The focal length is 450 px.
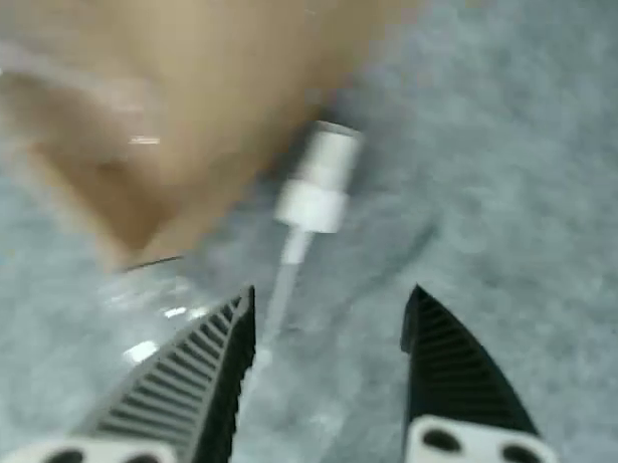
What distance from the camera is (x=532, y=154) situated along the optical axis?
6.94 inches

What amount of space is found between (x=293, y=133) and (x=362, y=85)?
0.115ft

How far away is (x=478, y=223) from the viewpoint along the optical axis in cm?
18.1

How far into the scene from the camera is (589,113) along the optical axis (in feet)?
0.565

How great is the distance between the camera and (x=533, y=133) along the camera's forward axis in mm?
176

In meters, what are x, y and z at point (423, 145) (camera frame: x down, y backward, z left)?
(-0.035, -0.184, -0.046)

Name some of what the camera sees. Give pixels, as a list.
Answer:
- clear uncapped bottle [145, 293]

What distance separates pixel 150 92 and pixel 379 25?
114 mm

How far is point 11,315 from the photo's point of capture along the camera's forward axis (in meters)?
0.224

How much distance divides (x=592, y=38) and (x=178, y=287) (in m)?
0.194

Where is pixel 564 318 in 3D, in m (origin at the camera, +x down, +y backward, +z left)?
(0.034, -0.179, -0.100)

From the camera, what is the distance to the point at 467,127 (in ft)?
0.592

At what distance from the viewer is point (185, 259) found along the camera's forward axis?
204mm

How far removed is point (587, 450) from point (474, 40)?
0.168 metres

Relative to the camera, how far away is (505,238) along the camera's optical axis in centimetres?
18.0
